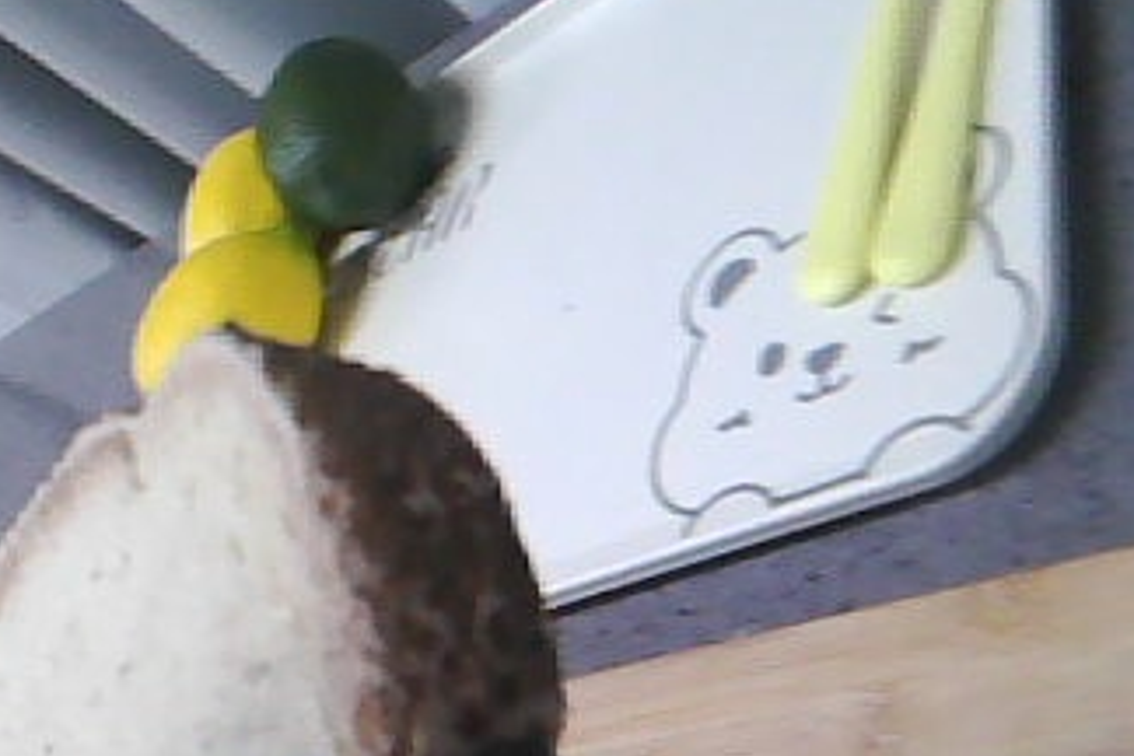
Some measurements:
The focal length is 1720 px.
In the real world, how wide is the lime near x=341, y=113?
Something like 62 millimeters.
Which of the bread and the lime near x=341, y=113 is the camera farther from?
The farther one is the lime.
